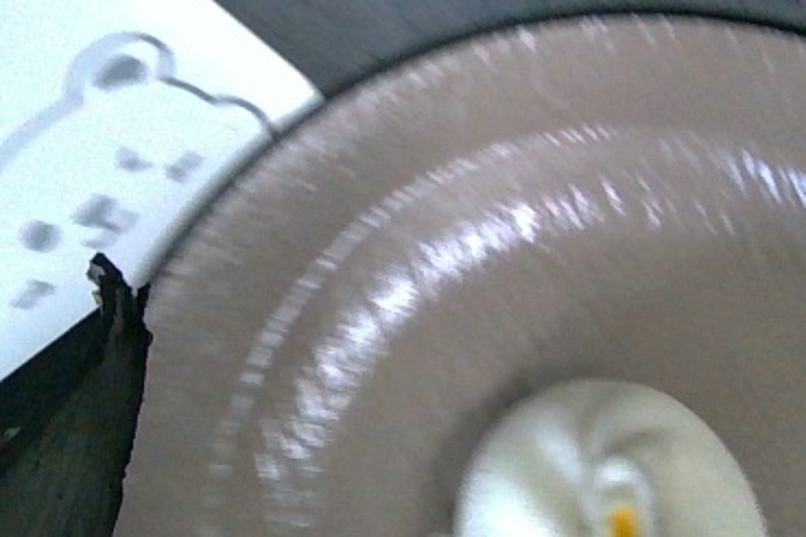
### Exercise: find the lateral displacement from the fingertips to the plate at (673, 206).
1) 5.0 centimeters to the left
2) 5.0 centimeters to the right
2

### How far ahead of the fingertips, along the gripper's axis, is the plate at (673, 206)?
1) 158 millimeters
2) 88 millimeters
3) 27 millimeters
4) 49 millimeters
2

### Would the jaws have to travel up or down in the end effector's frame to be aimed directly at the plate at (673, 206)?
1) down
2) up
1

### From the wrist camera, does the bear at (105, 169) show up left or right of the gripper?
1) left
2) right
1

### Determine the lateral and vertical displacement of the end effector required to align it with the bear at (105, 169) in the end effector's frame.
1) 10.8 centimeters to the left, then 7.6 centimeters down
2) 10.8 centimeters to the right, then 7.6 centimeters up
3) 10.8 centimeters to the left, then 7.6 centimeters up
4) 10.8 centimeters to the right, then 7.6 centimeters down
1

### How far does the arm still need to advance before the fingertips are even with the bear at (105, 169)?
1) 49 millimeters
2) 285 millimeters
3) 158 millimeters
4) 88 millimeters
3

